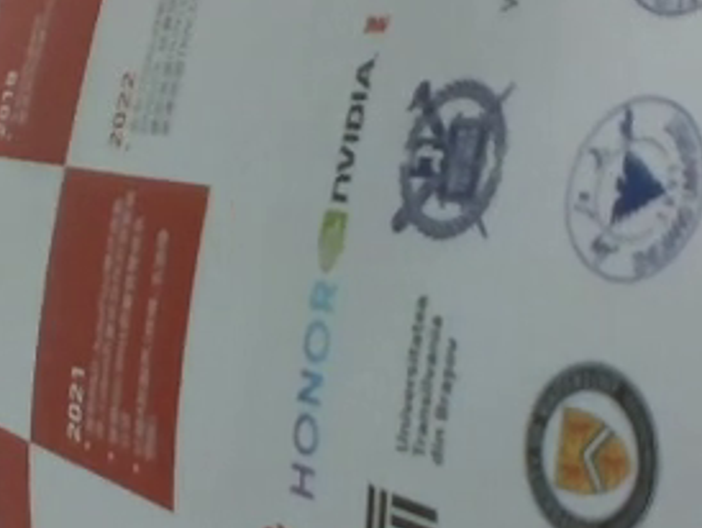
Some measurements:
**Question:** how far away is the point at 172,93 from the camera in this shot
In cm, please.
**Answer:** 23.8 cm.

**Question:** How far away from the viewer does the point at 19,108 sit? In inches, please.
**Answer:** 10.8 in.

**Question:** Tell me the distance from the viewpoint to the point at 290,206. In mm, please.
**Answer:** 204 mm.

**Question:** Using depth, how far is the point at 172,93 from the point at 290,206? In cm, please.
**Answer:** 4.4 cm.

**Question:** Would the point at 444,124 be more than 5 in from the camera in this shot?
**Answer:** Yes.

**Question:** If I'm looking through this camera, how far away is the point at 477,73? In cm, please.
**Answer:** 18.6 cm.

